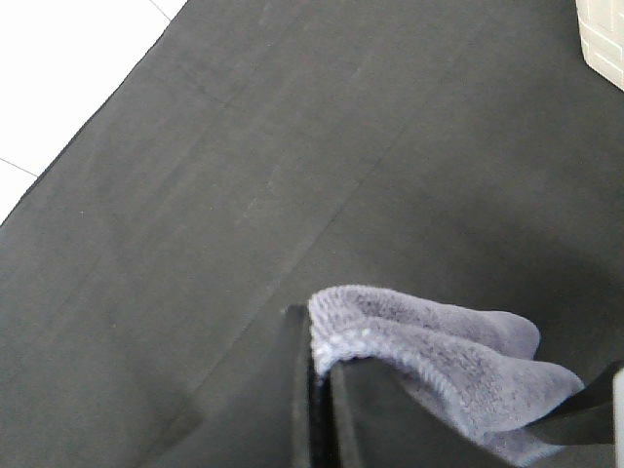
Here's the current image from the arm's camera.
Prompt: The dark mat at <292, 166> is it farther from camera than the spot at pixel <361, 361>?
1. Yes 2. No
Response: 1

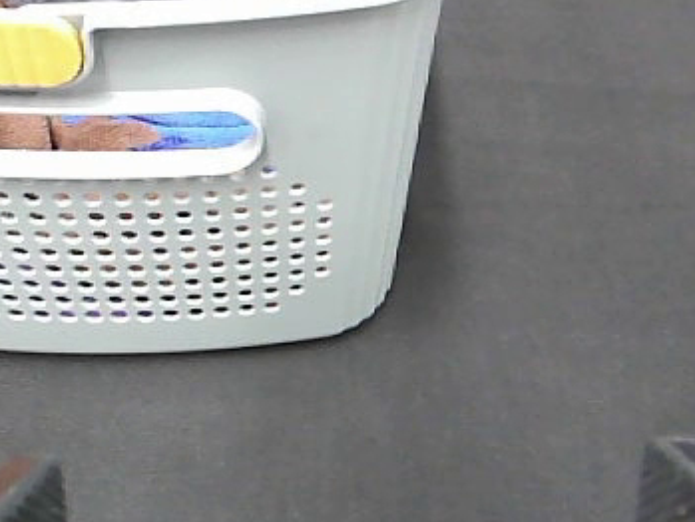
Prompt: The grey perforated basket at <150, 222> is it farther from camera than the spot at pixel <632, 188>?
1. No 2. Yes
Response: 1

